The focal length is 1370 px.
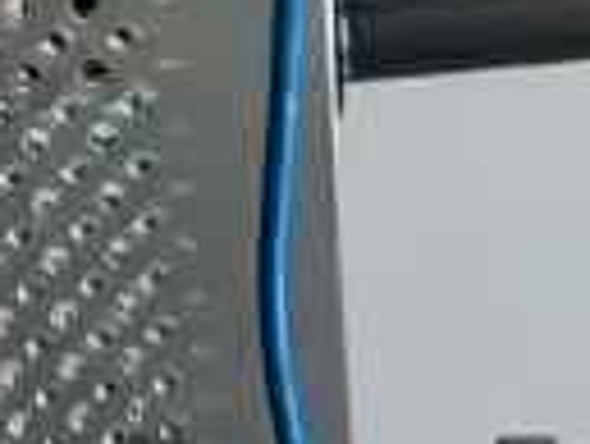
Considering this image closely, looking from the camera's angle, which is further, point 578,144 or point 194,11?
point 578,144

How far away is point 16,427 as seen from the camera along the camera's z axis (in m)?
0.469

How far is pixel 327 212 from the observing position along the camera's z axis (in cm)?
45.0

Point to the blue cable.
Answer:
(281, 139)

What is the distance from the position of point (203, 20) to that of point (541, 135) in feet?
2.528

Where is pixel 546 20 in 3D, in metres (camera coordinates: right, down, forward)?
(0.084, -0.067, 0.465)

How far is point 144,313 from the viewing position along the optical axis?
0.456m

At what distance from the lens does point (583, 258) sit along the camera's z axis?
1206 millimetres

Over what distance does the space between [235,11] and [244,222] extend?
0.069 metres

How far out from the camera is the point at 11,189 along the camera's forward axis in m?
0.433

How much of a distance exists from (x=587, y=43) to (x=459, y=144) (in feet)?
2.231

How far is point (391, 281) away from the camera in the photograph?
1194 mm

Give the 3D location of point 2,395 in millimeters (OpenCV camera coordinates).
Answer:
(-98, 58, 462)

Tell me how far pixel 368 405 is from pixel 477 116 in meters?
0.291

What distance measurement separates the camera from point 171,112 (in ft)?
1.411

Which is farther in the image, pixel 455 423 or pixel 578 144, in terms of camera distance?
pixel 455 423

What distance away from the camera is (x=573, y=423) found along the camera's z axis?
1283 mm
